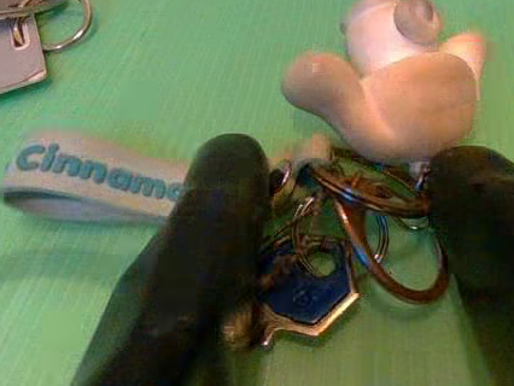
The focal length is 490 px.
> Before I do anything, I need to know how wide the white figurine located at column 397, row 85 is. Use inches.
About 1.3 in
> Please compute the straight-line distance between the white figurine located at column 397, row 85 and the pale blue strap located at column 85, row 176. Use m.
About 0.064 m
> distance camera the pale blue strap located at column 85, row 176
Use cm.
About 9.7 cm
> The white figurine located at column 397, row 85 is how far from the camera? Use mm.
About 92 mm
